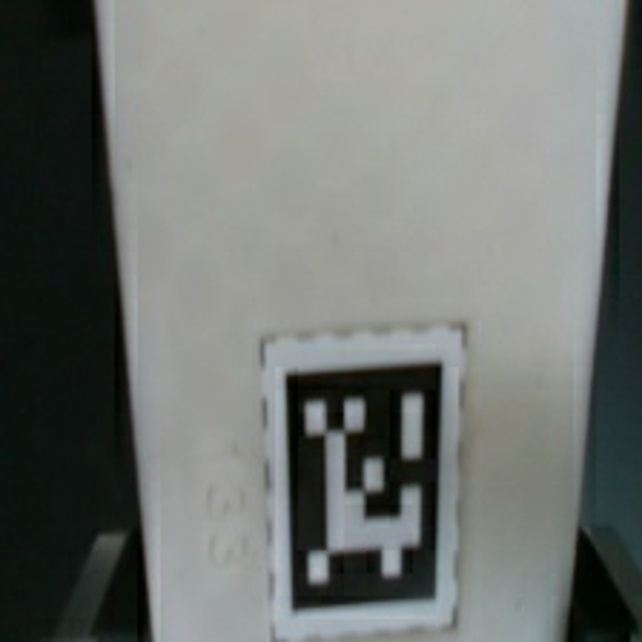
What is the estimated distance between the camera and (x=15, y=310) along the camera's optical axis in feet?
0.720

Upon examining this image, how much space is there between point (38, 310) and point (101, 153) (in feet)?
0.183

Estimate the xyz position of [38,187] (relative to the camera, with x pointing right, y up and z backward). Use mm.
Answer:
(-133, 33, -210)

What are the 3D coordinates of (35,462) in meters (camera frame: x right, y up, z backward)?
(-0.149, -0.043, -0.234)

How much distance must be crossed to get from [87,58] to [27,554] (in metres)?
0.153

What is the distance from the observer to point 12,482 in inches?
9.27

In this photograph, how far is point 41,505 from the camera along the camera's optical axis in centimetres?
23.8

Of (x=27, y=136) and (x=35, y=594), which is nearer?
(x=27, y=136)

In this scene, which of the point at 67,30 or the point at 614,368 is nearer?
the point at 67,30

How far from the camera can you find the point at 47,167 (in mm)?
209

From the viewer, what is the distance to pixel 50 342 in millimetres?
223

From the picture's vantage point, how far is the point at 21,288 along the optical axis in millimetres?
218

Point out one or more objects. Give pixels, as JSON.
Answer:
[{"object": "cabinet", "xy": [345, 259]}]

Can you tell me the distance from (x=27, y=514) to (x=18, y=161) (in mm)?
105

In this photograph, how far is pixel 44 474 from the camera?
235 mm

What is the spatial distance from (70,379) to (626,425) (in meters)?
0.286

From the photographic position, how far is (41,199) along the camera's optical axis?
211 millimetres
